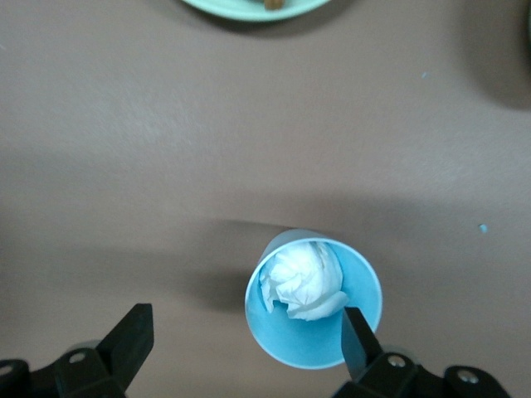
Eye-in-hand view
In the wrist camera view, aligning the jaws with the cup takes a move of 32 mm right and 29 mm down.
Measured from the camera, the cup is 199 mm away.
